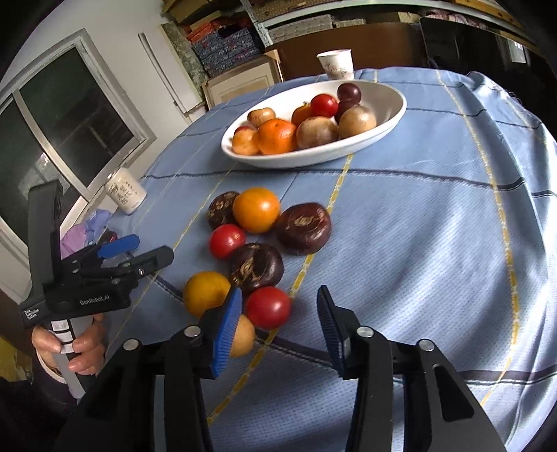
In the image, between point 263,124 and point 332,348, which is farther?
point 263,124

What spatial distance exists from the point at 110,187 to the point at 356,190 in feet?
1.358

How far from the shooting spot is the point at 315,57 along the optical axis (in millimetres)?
905

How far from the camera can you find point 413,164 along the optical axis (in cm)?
17.2

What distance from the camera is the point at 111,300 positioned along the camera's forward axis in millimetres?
118

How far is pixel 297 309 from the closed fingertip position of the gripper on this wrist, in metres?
0.018

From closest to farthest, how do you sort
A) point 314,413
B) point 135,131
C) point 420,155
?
point 314,413
point 420,155
point 135,131

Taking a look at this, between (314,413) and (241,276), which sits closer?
(314,413)

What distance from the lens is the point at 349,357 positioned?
0.067 m

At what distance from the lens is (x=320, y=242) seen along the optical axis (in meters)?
0.148

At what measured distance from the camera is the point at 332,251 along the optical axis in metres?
0.153

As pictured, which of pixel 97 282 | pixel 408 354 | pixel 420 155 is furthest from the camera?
pixel 420 155

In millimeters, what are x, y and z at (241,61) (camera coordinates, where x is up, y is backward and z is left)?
(1255, -1133, 279)

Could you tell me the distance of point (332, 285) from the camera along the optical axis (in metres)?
0.138

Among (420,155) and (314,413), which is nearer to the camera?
(314,413)

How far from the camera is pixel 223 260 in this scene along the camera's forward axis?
0.187 meters

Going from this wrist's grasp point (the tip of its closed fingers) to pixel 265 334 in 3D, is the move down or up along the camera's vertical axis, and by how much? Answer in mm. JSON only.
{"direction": "down", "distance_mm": 29}

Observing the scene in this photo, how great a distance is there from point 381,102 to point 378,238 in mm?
227

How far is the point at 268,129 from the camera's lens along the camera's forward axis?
211 mm

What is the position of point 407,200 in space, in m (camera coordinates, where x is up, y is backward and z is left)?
(0.031, -0.153, -0.105)

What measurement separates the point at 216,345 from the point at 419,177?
0.654 feet

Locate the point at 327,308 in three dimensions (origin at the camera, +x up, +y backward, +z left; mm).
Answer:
(-35, -100, -23)

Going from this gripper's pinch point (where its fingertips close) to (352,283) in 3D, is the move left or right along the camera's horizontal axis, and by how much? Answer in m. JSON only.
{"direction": "right", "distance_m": 0.046}

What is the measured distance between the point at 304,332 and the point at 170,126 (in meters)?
1.609

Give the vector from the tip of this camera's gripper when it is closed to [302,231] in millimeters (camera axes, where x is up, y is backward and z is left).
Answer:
(41, -21, -15)

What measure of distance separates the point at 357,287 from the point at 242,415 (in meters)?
0.113

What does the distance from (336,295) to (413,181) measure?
0.405ft
